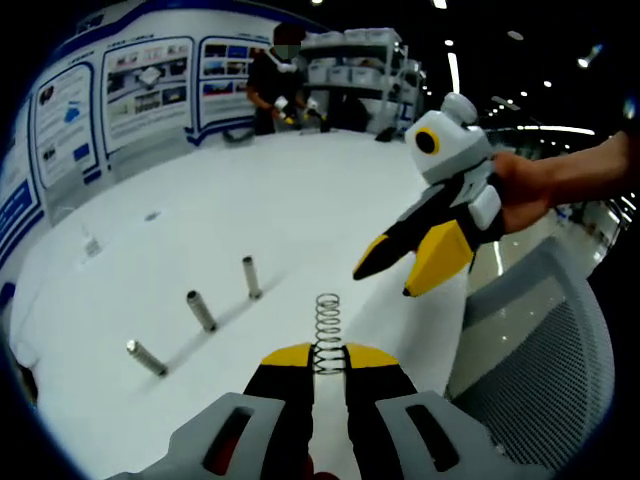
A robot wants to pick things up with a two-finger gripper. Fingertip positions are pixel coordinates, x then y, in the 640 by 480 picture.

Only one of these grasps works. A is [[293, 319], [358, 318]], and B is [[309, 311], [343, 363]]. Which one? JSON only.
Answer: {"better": "A", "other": "slips"}

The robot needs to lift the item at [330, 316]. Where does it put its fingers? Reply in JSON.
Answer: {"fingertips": [[304, 320], [348, 321]]}

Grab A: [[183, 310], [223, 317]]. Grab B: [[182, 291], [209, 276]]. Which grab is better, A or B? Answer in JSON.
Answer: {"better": "A", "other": "misses"}

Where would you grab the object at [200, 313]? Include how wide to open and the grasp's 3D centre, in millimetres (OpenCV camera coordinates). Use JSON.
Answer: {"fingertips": [[187, 323], [217, 305]], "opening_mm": 38, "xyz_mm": [-122, 70, 181]}

